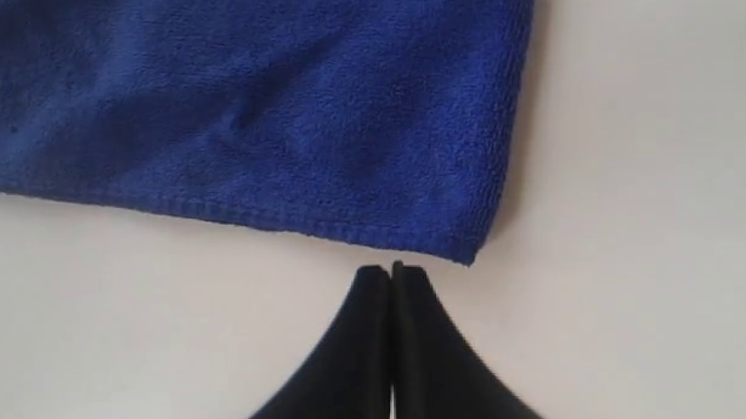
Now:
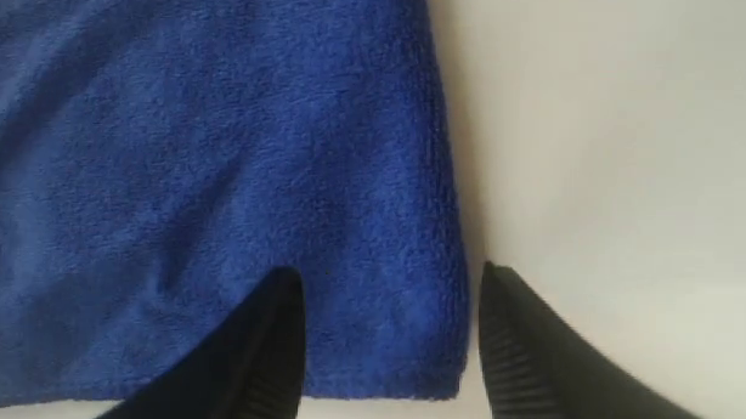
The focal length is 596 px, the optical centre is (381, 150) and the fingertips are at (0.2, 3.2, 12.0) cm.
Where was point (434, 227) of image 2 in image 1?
[493, 127]
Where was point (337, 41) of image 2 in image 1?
out of view
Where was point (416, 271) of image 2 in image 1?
[466, 160]
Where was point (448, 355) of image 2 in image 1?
[476, 228]
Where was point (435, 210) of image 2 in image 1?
[498, 114]
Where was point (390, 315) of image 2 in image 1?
[431, 192]
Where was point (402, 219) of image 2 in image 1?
[467, 116]
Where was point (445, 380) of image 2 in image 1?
[465, 251]
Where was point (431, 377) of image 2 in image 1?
[459, 242]
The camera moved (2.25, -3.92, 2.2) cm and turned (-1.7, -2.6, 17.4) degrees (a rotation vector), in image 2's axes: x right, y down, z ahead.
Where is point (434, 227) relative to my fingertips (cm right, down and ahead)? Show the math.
Same point in image 1: (493, 127)
Lens distortion: small
With the camera's turn undone = (493, 127) rotated by (1.7, 2.6, -17.4) degrees = (506, 72)
Parallax in y = 72 - 227 = -155 px
Pixels from centre = 72 - 150 = -78 px
Depth = (focal length · move down - pixels from centre · move ahead) / parallax = (596 · (-3.92) - (-78) · 2.2) / (-155) = (-2336.32 - (-171.6)) / (-155) = -2164.72 / (-155) = 14.0 cm
Right of the camera = (x - centre x) · depth / focal length = (434 - 381) · 14.0 / 596 = 1.2 cm
Down from the camera = (y - centre y) · depth / focal length = (227 - 150) · 14.0 / 596 = 1.8 cm
From the fingertips = (right, down, depth) - fingertips = (1.2, 1.8, 14.0) - (0.2, 3.2, 12.0) = (1.0, -1.4, 2.0) cm
Between the fingers? no
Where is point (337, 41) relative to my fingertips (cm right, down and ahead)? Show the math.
Same point in image 1: out of view, so can't triangulate
Depth by eye ≈ 14.9 cm
Right of the camera = (x - centre x) · depth / focal length = (337 - 381) · 14.9 / 596 = -1.1 cm
Down from the camera = (y - centre y) · depth / focal length = (41 - 150) · 14.9 / 596 = -2.7 cm
From the fingertips = (right, down, depth) - fingertips = (-1.1, -2.7, 14.9) - (0.2, 3.2, 12.0) = (-1.3, -5.9, 2.9) cm
Between the fingers? no
